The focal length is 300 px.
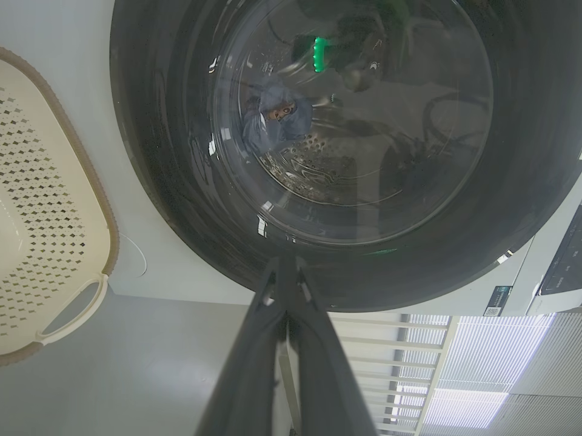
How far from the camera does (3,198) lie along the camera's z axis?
384 millimetres

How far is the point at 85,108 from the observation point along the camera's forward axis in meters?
0.344

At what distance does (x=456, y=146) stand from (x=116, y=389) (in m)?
0.705

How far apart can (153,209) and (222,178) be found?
5.35 inches

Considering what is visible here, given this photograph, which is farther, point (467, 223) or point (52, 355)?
point (52, 355)

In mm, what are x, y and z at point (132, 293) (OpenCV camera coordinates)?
(-292, 141, 545)

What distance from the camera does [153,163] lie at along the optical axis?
0.326 metres

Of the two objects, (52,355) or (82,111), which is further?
(52,355)

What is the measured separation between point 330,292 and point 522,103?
0.954ft

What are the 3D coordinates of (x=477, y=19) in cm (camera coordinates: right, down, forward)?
(16.2, -17.3, 24.2)

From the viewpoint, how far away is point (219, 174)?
1.135 ft

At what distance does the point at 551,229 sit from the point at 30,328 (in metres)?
0.612

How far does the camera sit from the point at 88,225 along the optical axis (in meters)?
0.405

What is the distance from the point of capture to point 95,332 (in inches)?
20.55

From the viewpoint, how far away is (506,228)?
30.3 centimetres

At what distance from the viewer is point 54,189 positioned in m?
0.381

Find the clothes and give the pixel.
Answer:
(276, 115)
